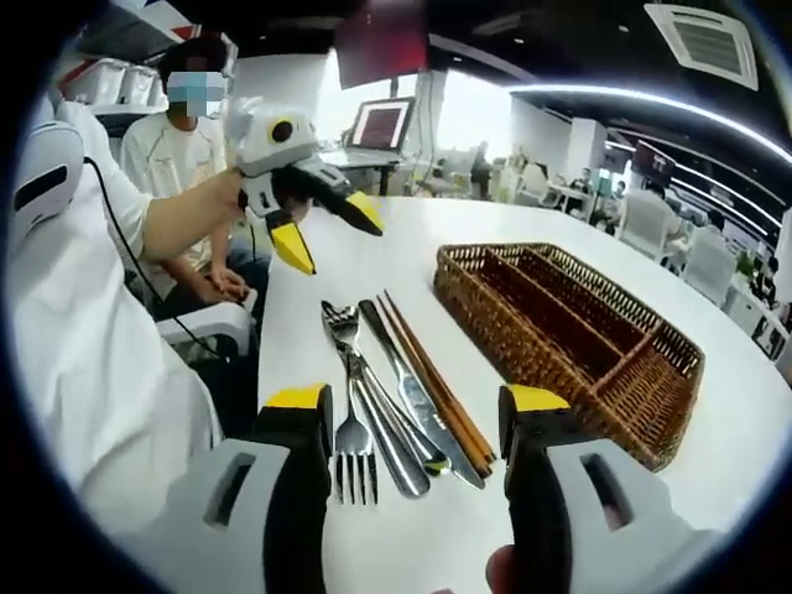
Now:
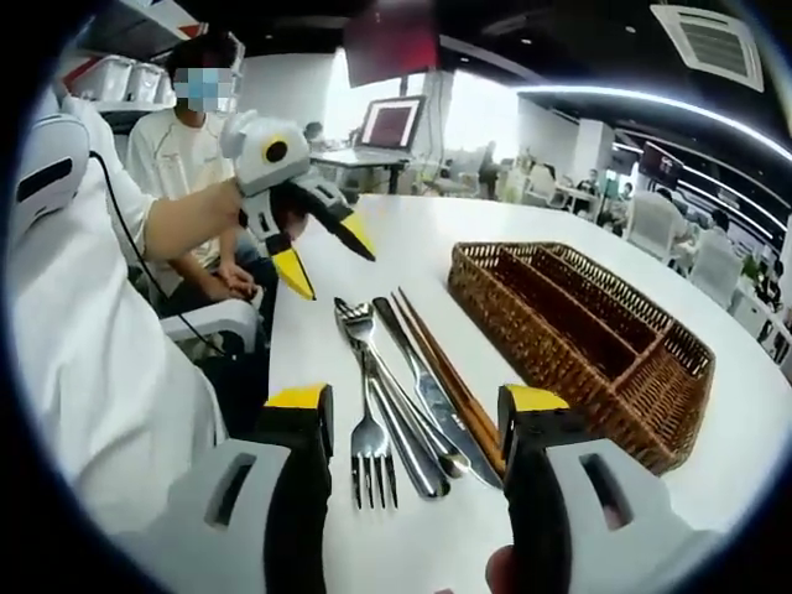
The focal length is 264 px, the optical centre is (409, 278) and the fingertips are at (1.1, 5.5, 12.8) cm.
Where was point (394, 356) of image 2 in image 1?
[378, 358]
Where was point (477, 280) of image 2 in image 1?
[460, 282]
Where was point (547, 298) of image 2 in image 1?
[532, 300]
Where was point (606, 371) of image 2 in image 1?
[591, 372]
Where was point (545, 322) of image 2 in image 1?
[528, 323]
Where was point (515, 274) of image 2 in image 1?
[500, 275]
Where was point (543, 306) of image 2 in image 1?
[528, 307]
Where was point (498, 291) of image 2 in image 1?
[480, 293]
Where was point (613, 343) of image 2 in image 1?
[597, 344]
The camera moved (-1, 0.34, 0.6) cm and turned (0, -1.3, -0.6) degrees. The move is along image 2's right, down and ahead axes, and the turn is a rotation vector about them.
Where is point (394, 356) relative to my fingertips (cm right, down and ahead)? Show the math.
In image 1: (378, 358)
Lens distortion: small
Corrected for the turn = (378, 358) rotated by (0, 1.3, 0.6) degrees = (383, 358)
Parallax in x = 383 - 394 = -11 px
Pixels from centre = 383 - 409 = -26 px
Depth = (focal length · move right - pixels from centre · move ahead) / parallax = (264 · (-1) - (-26) · 0.6) / (-11) = (-264 - (-15.6)) / (-11) = -248.4 / (-11) = 22.6 cm
Right of the camera ≈ -1.3 cm
Down from the camera ≈ 6.9 cm
Offset = (right, down, depth) - fingertips = (-1.3, 6.9, 22.6) - (1.1, 5.5, 12.8) = (-2.4, 1.4, 9.8) cm
Between the fingers? no
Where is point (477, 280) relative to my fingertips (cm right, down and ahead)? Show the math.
In image 1: (460, 282)
Lens distortion: small
Corrected for the turn = (460, 282) rotated by (0, 1.3, 0.6) degrees = (466, 283)
Parallax in x = 466 - 477 = -11 px
Pixels from centre = 466 - 409 = 57 px
Depth = (focal length · move right - pixels from centre · move ahead) / parallax = (264 · (-1) - 57 · 0.6) / (-11) = (-264 - 34.2) / (-11) = -298.2 / (-11) = 27.1 cm
Right of the camera = (x - centre x) · depth / focal length = (477 - 409) · 27.1 / 264 = 7.0 cm
Down from the camera = (y - centre y) · depth / focal length = (280 - 278) · 27.1 / 264 = 0.2 cm
Offset = (right, down, depth) - fingertips = (7.0, 0.2, 27.1) - (1.1, 5.5, 12.8) = (5.9, -5.3, 14.3) cm
Between the fingers? no
